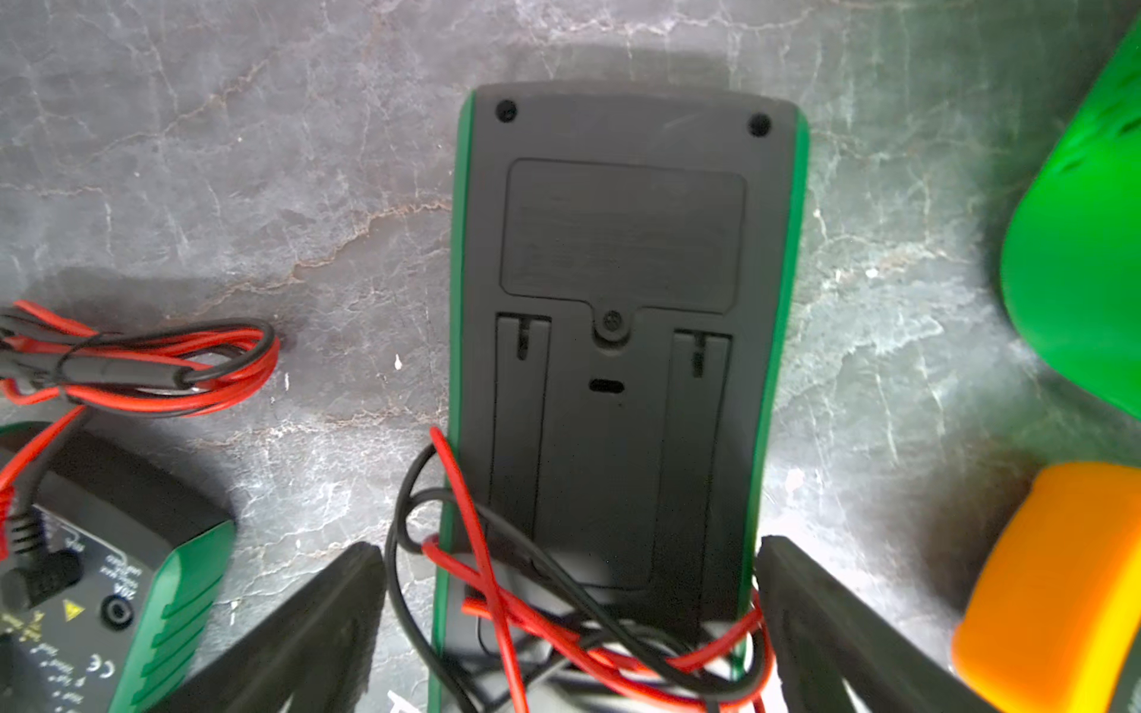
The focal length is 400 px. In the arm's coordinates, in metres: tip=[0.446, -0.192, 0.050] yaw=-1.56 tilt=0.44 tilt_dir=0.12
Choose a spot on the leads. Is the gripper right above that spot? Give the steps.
Leads: pixel (556, 647)
Spot straight below the gripper: (570, 566)
Offset right in the image ≈ -0.002 m
Offset up in the image ≈ -0.015 m
Image right, in the arm's axes = (cos(yaw), sin(yaw)) = (cos(-1.56), sin(-1.56)) = (0.011, -1.000)
Image up, in the arm's axes = (-sin(yaw), cos(yaw)) = (1.000, 0.011)
Move = offset right · image right + offset up · image up = -0.002 · (0.011, -1.000) + (-0.015) · (1.000, 0.011) = (-0.015, 0.002) m
New position = tip + move = (0.446, -0.192) + (-0.015, 0.002) = (0.431, -0.190) m
Length of the move = √((-0.015)² + 0.002²) = 0.015 m
Lined up (within 0.02 m)? 0.015 < 0.02, so yes
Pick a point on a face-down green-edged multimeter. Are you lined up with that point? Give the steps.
Face-down green-edged multimeter: pixel (624, 308)
Spot straight below the gripper: (570, 566)
Offset right in the image ≈ 0.014 m
Offset up in the image ≈ 0.058 m
Image right, in the arm's axes = (cos(yaw), sin(yaw)) = (cos(-1.56), sin(-1.56)) = (0.011, -1.000)
Image up, in the arm's axes = (-sin(yaw), cos(yaw)) = (1.000, 0.011)
Move = offset right · image right + offset up · image up = 0.014 · (0.011, -1.000) + 0.058 · (1.000, 0.011) = (0.058, -0.013) m
New position = tip + move = (0.446, -0.192) + (0.058, -0.013) = (0.504, -0.205) m
Length of the move = √(0.058² + (-0.013)²) = 0.059 m
Lined up (within 0.02 m)? 0.059 ≥ 0.02, so no
